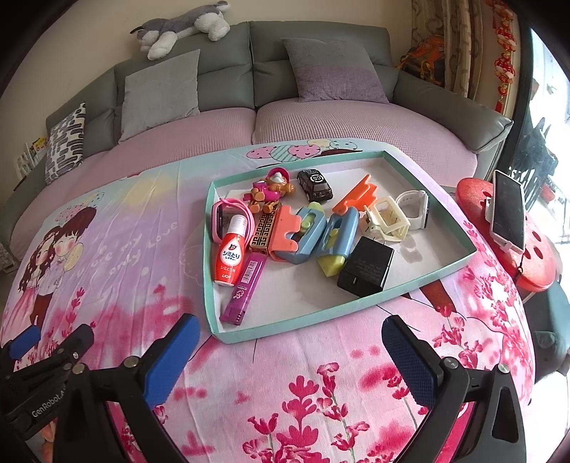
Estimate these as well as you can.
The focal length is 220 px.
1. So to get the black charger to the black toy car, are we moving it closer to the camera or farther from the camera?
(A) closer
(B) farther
(B) farther
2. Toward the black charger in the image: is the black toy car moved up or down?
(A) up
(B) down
(B) down
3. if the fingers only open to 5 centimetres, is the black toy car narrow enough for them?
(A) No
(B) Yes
(B) Yes
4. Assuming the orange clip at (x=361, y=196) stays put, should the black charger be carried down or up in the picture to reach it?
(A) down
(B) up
(B) up
